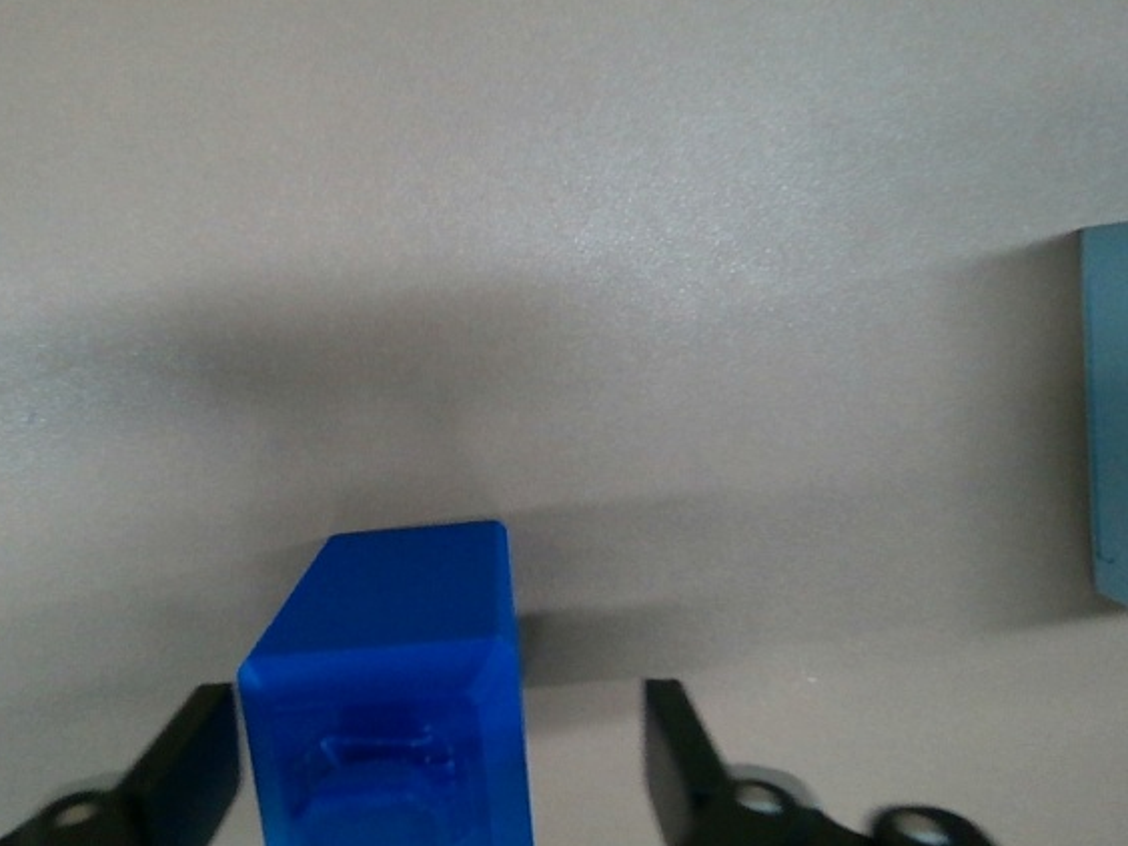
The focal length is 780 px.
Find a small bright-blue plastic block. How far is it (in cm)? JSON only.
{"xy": [381, 678], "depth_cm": 12.5}
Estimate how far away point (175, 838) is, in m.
0.115
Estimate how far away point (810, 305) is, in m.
0.183
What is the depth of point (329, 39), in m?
0.174
